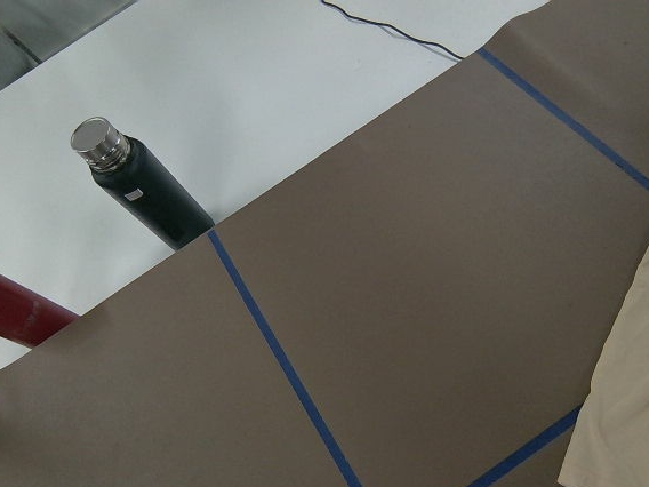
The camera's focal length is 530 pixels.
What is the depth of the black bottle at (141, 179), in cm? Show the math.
Actual span ~ 6.8 cm
Opposite edges: (119, 203), (159, 162)
Span in pixels = sqrt((159 - 119)**2 + (203 - 162)**2) = 57 px
Distance from the camera = focal length * actual span / span in pixels = 530 * 6.8 / 57 = 63.2 cm
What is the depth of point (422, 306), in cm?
53.3
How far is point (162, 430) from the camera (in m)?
0.543
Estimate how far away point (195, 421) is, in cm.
53.8
